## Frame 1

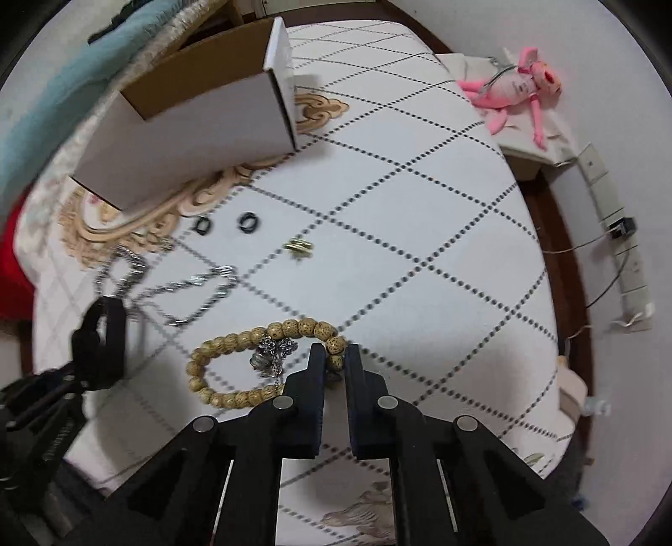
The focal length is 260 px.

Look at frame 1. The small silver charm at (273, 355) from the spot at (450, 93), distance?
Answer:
About 25.3 centimetres
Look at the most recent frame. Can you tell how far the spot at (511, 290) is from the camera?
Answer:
About 12.9 centimetres
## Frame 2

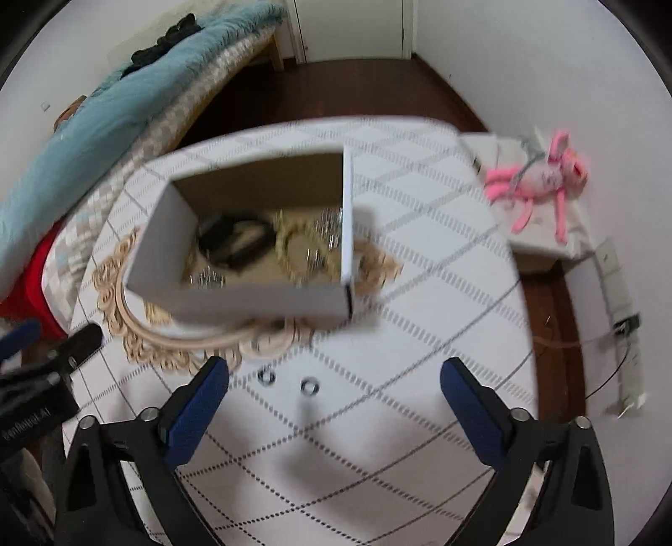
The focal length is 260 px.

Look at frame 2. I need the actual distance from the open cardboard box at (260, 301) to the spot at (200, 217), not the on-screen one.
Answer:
About 15.7 centimetres
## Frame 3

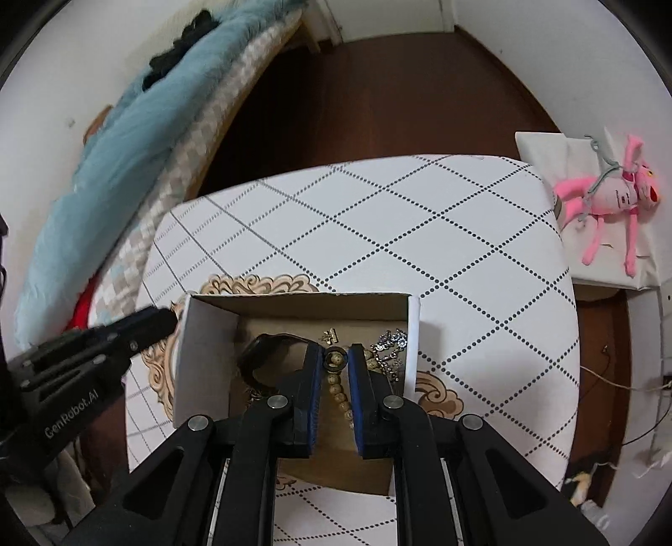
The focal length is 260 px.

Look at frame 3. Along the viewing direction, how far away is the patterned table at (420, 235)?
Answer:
About 21.9 centimetres
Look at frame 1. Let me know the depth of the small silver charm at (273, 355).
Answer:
About 13.6 centimetres
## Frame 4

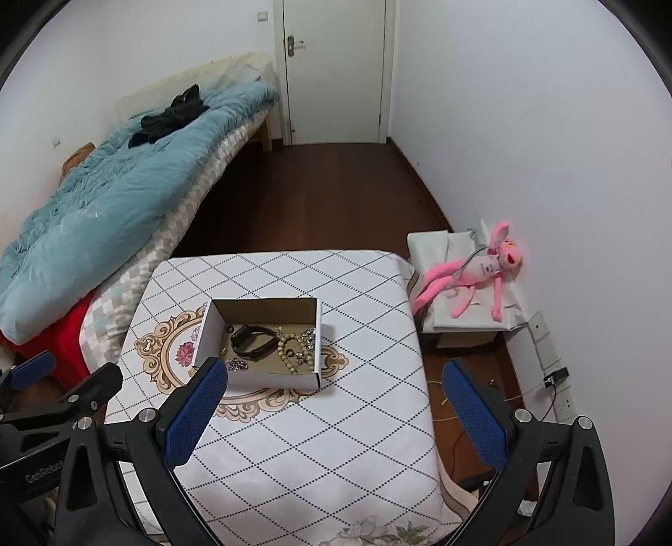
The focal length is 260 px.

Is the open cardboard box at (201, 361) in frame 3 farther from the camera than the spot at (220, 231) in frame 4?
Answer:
No
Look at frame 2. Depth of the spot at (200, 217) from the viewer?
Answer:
About 25.4 centimetres
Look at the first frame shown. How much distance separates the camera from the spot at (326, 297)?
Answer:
About 14.1 centimetres
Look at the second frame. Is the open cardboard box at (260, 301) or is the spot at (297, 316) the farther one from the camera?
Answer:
The spot at (297, 316)
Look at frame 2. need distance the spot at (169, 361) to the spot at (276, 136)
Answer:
About 30.9 centimetres
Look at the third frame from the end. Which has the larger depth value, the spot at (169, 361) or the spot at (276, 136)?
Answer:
The spot at (276, 136)
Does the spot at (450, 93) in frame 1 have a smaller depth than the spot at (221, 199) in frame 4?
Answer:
Yes
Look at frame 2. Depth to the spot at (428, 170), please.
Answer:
About 25.9 centimetres
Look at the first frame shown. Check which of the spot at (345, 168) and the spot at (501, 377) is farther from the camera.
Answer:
The spot at (345, 168)
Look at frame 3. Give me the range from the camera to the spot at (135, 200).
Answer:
About 36.8 centimetres
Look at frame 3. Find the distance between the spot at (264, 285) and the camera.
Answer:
About 25.5 centimetres
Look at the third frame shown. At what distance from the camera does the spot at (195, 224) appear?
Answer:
About 32.6 centimetres
